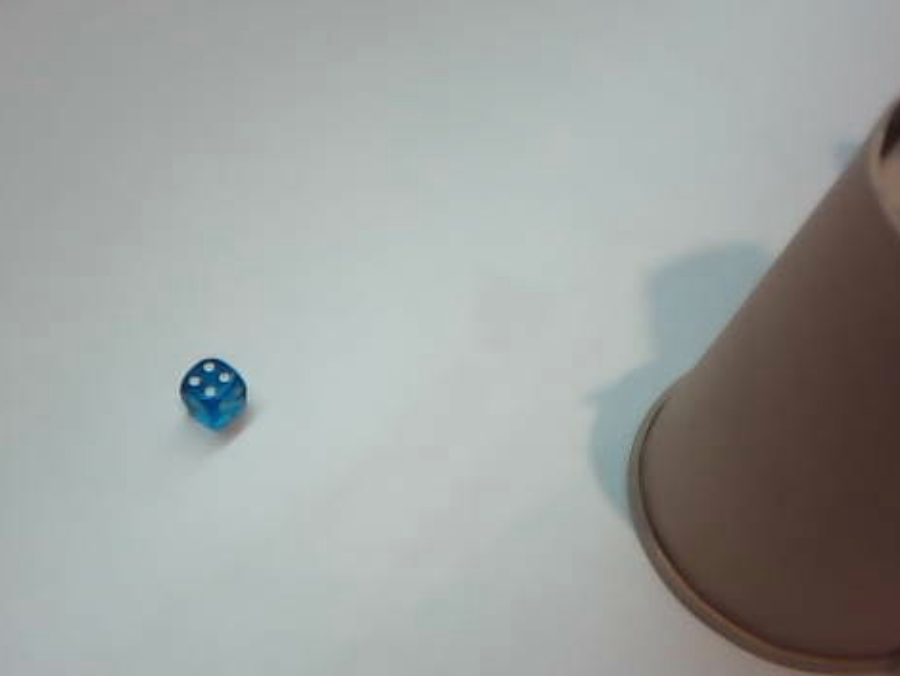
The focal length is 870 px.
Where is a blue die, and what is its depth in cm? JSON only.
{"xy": [213, 388], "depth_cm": 19.9}
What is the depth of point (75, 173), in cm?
25.3
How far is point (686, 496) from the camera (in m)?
0.17
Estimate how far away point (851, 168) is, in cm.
13.0
